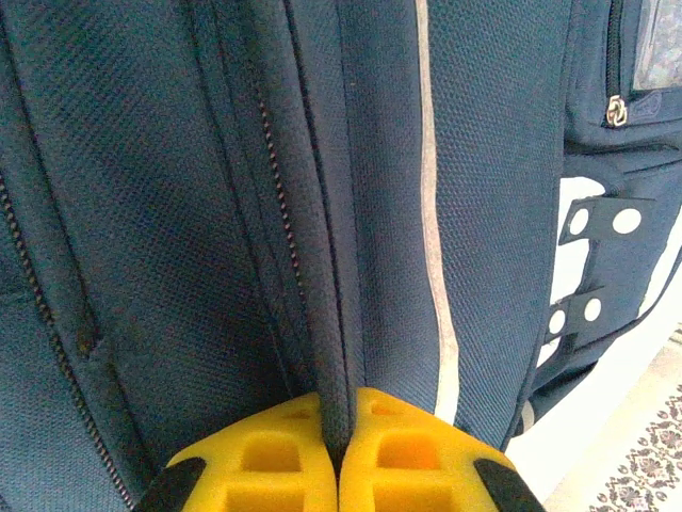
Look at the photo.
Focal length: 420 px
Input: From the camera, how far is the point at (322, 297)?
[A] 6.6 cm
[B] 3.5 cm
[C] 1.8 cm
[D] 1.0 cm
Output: A
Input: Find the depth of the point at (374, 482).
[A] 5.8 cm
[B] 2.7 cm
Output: A
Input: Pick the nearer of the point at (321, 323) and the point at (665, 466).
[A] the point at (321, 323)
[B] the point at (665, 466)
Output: A
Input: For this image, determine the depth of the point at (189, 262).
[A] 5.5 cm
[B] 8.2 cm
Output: B
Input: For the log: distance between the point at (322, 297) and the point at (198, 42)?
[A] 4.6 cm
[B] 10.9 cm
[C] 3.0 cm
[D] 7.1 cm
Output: A
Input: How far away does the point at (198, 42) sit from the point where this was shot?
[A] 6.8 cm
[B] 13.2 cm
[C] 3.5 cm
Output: A
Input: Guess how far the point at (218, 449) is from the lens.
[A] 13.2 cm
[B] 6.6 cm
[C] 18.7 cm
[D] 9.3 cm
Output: B
